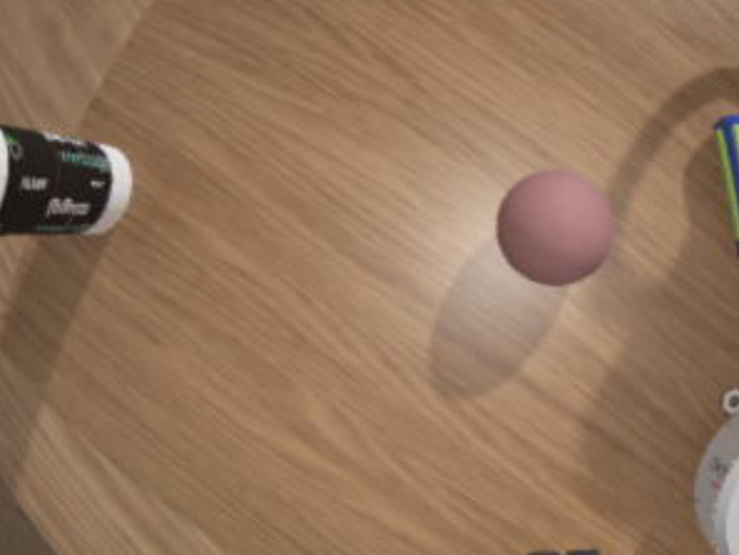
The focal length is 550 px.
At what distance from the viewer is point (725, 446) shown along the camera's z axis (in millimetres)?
179

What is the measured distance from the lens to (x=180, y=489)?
0.833ft

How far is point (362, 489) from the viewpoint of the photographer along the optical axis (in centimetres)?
23.2

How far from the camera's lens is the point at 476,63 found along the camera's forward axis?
216mm

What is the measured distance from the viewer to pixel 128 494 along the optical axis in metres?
0.27

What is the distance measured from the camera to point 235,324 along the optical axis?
24.2cm

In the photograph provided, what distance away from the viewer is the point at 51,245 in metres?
0.27

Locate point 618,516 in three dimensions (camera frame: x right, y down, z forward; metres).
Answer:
(0.109, 0.104, 0.207)

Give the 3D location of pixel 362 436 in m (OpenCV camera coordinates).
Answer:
(-0.004, 0.069, 0.231)

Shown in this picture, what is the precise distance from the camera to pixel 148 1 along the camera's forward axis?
253 mm
